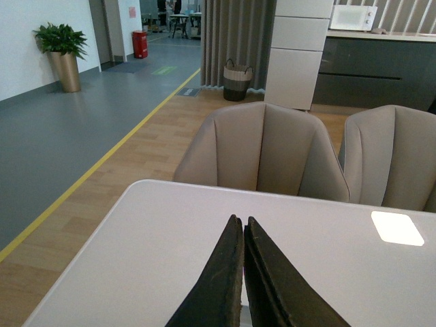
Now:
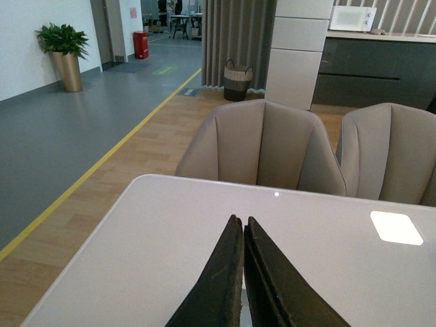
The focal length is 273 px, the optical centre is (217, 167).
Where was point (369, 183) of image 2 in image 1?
[372, 189]
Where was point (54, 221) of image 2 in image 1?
[52, 224]
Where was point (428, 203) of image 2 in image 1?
[431, 209]
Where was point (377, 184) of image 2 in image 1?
[380, 190]
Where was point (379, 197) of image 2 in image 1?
[382, 204]
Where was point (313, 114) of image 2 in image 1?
[314, 116]
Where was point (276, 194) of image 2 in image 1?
[277, 200]
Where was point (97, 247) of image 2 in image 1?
[91, 258]
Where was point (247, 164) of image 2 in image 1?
[247, 168]
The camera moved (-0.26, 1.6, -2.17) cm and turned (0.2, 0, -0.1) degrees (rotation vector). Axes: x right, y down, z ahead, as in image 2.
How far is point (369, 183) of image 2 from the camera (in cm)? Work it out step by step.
In image 1: (372, 189)
Lens distortion: small
Without the rotation = (372, 189) rotated by (-0.2, 0, 0.1) degrees = (372, 190)
Disparity in y = 190 − 183 = 7 px, too small to triangulate
Depth ≈ 87.8 cm
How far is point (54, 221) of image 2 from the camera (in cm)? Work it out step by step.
In image 1: (52, 224)
Lens distortion: small
Without the rotation = (52, 224) rotated by (-0.2, 0, 0.1) degrees = (52, 225)
Disparity in y = 225 − 221 = 4 px, too small to triangulate
Depth ≈ 159.2 cm
